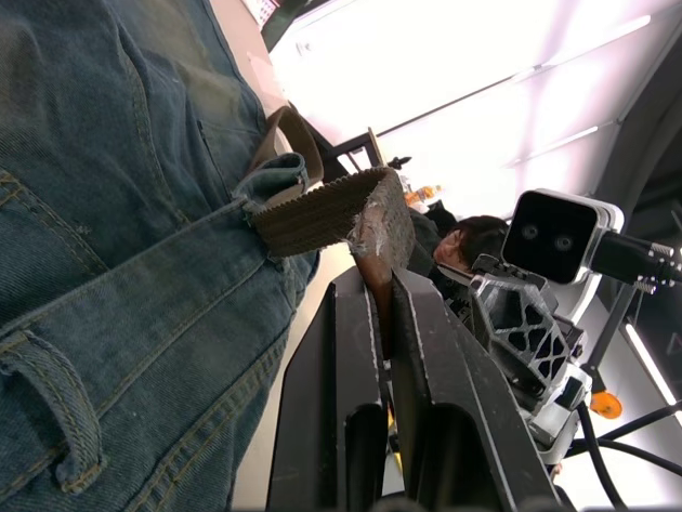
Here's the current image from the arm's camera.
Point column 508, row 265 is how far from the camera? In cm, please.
21.4 centimetres.
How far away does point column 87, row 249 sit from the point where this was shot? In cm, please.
18.3 centimetres.
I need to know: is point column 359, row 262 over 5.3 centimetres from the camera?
Yep.
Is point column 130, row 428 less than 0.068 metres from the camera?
Nope.
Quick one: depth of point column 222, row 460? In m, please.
0.209 metres.
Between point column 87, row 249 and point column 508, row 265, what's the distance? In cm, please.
19.5 centimetres.
